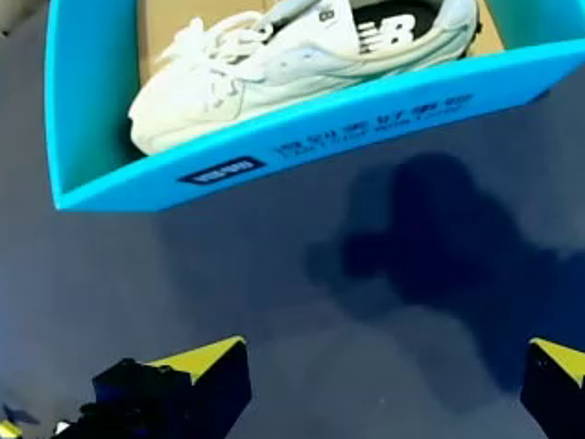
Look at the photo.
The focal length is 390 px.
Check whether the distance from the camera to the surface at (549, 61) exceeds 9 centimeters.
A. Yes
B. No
A

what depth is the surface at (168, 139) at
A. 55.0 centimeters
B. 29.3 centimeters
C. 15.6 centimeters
B

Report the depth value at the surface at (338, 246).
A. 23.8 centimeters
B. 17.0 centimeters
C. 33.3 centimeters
C

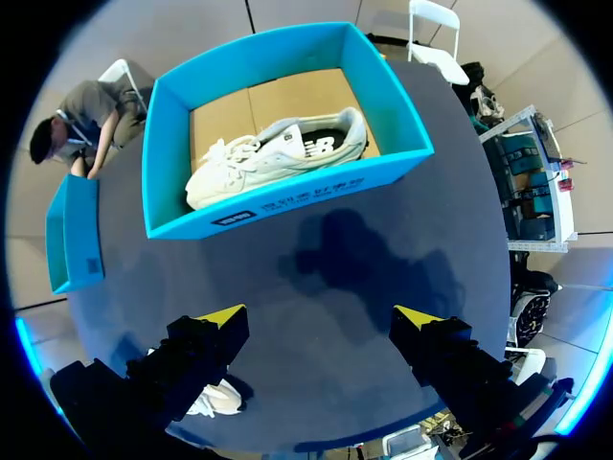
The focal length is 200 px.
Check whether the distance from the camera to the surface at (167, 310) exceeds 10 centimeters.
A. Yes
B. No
A

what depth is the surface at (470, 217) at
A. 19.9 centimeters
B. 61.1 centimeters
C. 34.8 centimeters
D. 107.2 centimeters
C

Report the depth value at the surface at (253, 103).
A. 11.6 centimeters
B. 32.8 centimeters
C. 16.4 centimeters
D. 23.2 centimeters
B

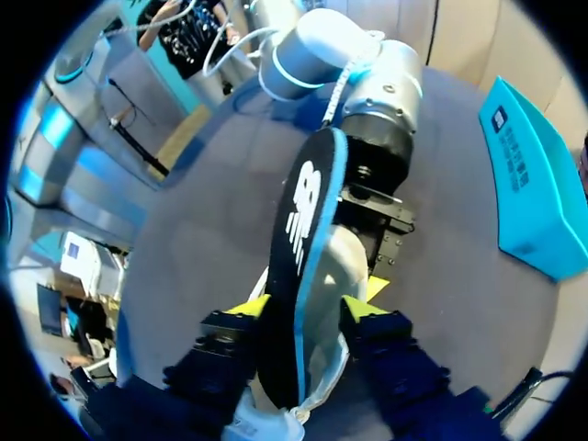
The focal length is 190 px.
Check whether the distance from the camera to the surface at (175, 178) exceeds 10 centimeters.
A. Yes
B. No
A

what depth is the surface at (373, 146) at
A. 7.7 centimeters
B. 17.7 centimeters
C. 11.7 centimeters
C

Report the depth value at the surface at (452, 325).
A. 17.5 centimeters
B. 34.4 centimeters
A

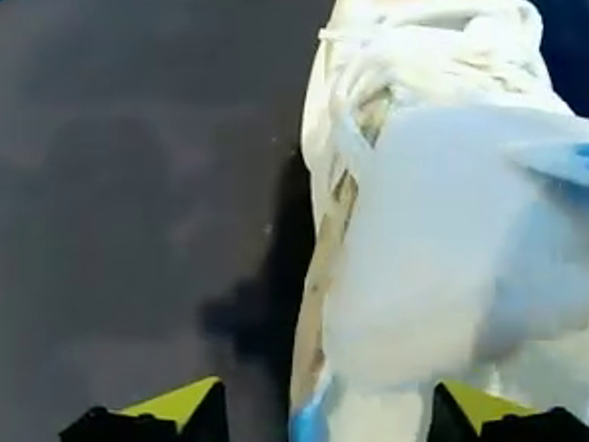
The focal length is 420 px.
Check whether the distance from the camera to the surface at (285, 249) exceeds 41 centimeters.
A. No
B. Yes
A

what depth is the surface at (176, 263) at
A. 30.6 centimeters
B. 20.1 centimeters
B

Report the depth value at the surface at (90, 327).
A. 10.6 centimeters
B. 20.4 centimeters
B

